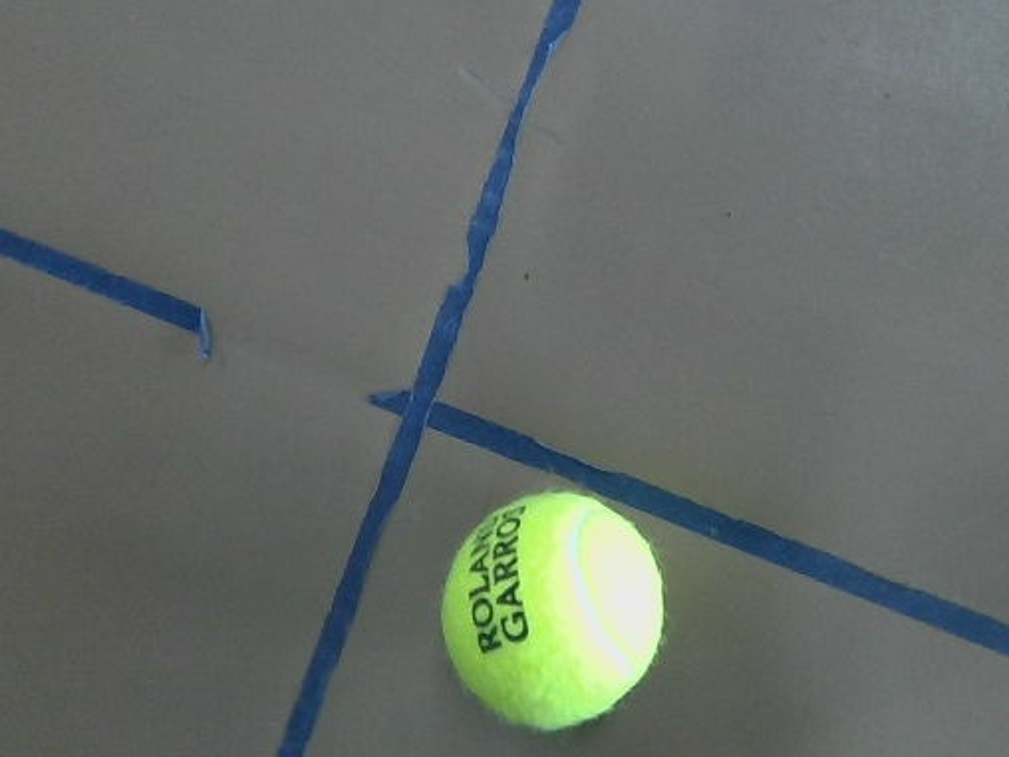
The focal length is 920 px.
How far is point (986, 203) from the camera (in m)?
0.308
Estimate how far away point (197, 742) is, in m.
0.340
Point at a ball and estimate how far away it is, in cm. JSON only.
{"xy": [553, 585], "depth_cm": 25.9}
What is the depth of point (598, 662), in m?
0.260
